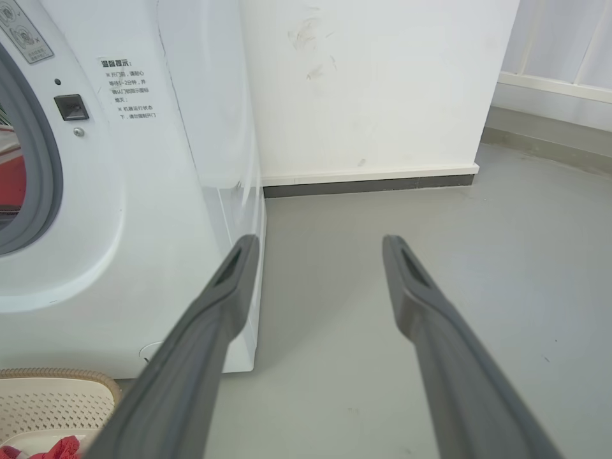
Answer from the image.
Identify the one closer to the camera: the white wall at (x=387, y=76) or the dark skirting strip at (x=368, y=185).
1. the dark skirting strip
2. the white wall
2.
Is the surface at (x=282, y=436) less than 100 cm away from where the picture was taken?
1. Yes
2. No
1.
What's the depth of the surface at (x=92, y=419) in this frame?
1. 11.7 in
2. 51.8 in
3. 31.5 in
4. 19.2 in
4.
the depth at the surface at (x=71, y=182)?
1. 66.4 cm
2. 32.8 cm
2.
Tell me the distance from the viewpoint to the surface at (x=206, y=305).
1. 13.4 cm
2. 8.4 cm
2.
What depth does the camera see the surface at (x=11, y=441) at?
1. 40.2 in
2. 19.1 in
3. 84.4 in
2.
